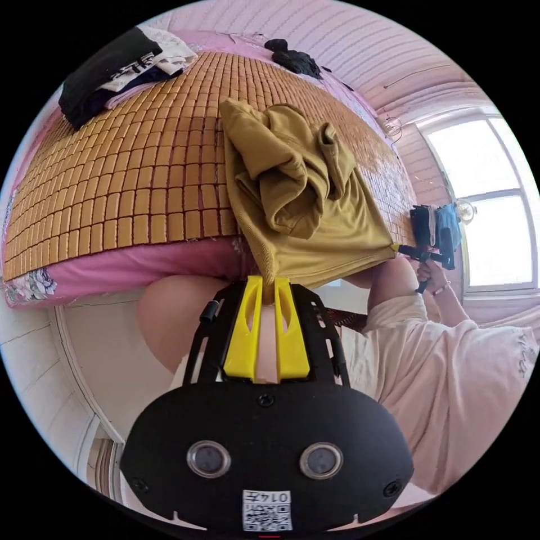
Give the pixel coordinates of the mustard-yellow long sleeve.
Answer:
(292, 190)

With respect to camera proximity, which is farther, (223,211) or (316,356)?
(223,211)

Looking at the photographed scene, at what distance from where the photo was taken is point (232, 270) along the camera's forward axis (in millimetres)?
263

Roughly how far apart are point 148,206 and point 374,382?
18.52 inches

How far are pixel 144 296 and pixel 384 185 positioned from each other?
93.0 cm

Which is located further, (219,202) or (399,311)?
(399,311)

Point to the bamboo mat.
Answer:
[130,179]

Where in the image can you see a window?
[495,196]

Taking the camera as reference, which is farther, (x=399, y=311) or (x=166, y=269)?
(x=399, y=311)

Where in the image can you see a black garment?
[292, 57]

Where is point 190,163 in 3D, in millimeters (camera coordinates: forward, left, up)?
(201, 133, 182)

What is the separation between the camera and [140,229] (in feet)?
0.559

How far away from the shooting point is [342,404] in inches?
1.69

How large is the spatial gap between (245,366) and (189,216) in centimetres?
21.7

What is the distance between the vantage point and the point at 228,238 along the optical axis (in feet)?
0.765

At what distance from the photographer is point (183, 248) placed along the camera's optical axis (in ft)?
0.674

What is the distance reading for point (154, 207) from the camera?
18.0 cm

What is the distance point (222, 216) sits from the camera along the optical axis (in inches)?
8.77

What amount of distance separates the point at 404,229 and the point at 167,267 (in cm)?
100.4

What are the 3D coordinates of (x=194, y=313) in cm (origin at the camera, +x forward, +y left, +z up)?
(18.9, 10.1, -4.9)

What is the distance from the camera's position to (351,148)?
0.439 metres
